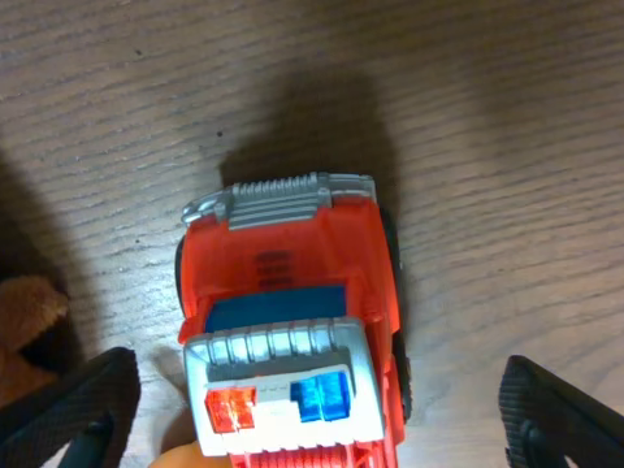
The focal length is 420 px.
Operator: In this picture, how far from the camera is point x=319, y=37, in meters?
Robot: 0.123 meters
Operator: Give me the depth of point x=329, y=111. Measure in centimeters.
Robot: 13.0 centimeters
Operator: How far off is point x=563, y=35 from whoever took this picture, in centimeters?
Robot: 12.1 centimeters
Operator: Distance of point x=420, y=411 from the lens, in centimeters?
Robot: 16.9 centimeters
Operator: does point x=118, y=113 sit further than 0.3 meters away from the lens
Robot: no
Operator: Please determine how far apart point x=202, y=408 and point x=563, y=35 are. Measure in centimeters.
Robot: 13.8 centimeters
